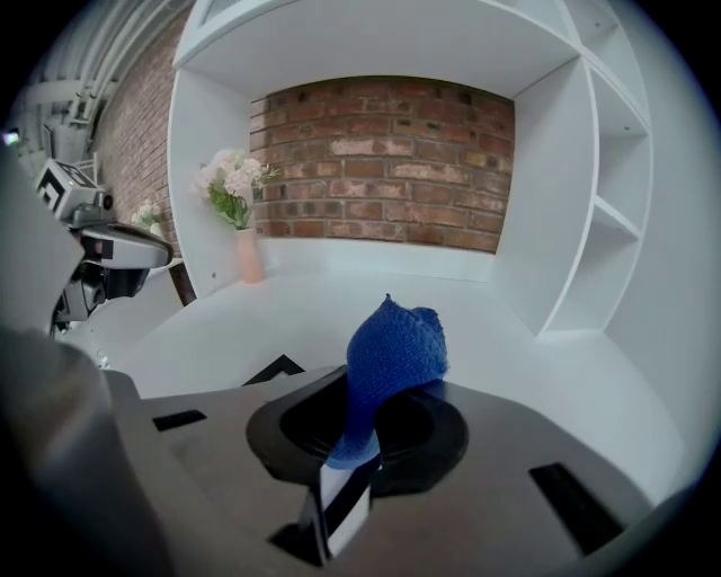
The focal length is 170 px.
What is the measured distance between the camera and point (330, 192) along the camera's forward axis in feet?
1.506

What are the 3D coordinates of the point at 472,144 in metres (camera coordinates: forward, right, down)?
(0.340, 0.300, -0.381)

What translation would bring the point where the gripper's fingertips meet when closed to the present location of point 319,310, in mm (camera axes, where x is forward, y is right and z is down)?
(192, -71, -5)

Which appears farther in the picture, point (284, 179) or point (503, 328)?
point (284, 179)

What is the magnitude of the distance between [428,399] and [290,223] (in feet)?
1.912

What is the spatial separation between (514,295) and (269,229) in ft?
2.396

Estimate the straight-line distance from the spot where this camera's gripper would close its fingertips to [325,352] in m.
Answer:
0.124

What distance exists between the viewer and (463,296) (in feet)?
1.162

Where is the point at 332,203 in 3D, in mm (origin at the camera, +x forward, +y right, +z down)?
(473, -88, -238)

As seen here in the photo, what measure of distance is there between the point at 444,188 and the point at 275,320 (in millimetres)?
516

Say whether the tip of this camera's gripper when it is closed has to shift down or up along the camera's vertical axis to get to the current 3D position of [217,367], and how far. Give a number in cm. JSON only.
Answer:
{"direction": "down", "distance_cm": 5.8}

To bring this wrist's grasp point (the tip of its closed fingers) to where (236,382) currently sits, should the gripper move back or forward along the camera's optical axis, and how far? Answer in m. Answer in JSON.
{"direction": "forward", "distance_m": 0.053}

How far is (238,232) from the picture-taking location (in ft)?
1.070

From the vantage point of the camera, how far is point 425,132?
350mm

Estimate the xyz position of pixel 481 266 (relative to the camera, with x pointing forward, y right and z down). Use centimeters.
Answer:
(40.8, 32.2, -4.7)

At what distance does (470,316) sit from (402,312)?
28.1 cm

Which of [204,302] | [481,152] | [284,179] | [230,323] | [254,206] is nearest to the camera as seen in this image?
[230,323]

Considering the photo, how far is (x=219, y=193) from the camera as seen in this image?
0.771 feet

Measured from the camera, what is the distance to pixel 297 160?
42.6cm

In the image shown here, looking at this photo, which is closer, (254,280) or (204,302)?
(204,302)

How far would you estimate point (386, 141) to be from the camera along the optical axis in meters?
0.377

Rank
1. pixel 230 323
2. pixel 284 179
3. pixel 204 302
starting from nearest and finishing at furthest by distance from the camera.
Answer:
pixel 230 323 → pixel 204 302 → pixel 284 179

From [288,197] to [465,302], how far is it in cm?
56.9

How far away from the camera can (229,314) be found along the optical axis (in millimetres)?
269

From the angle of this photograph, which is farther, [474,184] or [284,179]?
[284,179]

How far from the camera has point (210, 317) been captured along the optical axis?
0.844 feet

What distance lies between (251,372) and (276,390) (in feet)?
0.529
